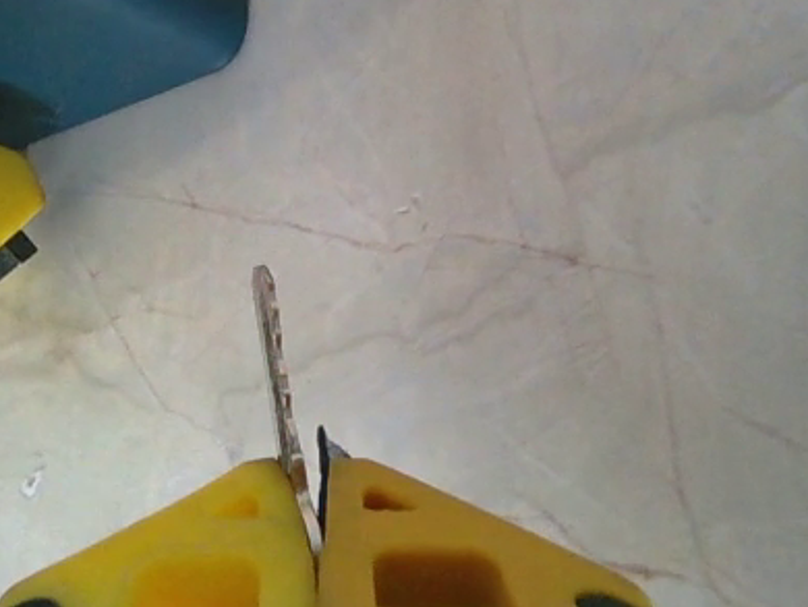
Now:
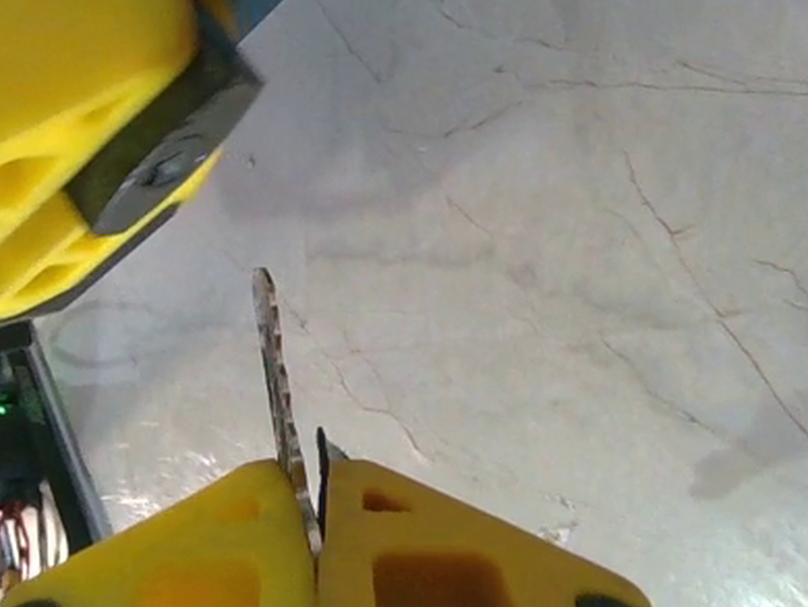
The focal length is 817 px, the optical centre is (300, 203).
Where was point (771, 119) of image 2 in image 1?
[134, 209]
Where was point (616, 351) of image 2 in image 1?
[66, 350]
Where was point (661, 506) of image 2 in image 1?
[85, 439]
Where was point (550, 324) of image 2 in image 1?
[34, 341]
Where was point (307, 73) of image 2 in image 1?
out of view
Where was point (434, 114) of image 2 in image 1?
out of view
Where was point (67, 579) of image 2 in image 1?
on the gripper
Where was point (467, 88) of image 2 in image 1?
out of view
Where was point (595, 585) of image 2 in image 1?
on the gripper
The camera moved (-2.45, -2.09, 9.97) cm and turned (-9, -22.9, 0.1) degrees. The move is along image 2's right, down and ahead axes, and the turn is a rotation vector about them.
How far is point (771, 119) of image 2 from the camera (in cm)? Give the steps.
In image 1: (134, 209)
Lens distortion: small
With the camera's turn undone = (134, 209) rotated by (9, 22.9, -0.1) degrees = (466, 78)
Shift in x = 466 - 771 = -305 px
Pixels from centre = 466 - 300 = 166 px
Depth = (focal length · move right - pixels from centre · move ahead) / shift = (817 · (-2.45) - 166 · 9.97) / (-305) = (-2001.65 - 1655.02) / (-305) = -3656.67 / (-305) = 12.0 cm
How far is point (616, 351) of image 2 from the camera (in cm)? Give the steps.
In image 1: (66, 350)
Lens distortion: small
With the camera's turn undone = (66, 350) rotated by (9, 22.9, -0.1) degrees = (401, 216)
Shift in x = 401 - 616 = -215 px
Pixels from centre = 401 - 300 = 101 px
Depth = (focal length · move right - pixels from centre · move ahead) / shift = (817 · (-2.45) - 101 · 9.97) / (-215) = (-2001.65 - 1006.97) / (-215) = -3008.62 / (-215) = 14.0 cm
